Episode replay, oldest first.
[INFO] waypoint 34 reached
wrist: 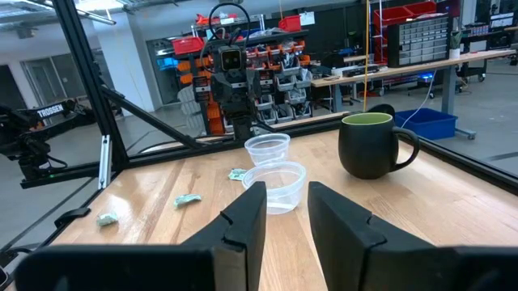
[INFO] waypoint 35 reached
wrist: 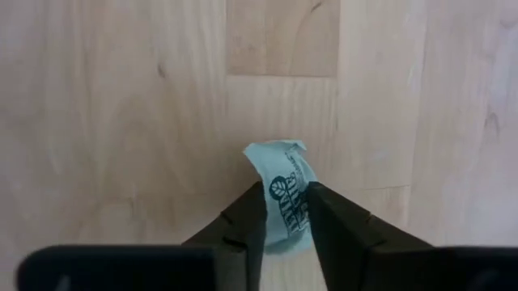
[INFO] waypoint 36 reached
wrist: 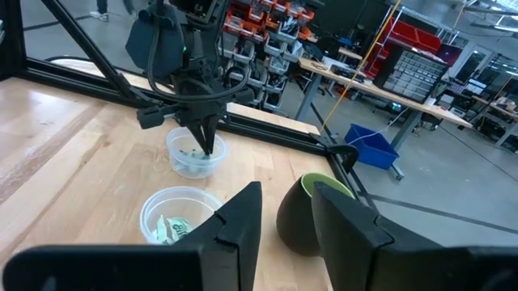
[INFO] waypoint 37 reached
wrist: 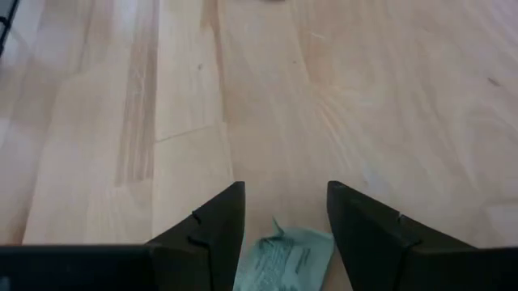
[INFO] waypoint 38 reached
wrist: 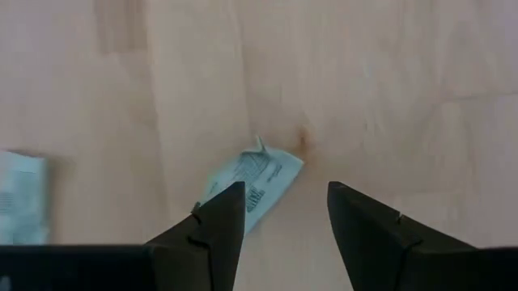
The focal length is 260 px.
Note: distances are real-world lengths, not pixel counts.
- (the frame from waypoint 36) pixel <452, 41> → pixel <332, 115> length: 3.1 meters.
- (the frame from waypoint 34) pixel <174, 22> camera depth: 5.1 meters.
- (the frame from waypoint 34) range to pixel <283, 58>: 2.3 meters.
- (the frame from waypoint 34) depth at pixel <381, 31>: 4.4 meters.
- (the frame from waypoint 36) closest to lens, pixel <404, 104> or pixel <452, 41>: Pixel <404, 104>.
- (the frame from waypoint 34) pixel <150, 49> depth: 5.1 meters.
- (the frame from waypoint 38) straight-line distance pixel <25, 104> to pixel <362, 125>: 0.2 meters.
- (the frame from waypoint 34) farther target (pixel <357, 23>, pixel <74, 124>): Pixel <357, 23>.
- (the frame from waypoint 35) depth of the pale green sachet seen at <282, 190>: 0.1 meters.
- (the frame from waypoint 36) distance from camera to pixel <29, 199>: 0.3 meters.
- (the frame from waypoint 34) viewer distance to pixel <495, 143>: 2.3 meters.
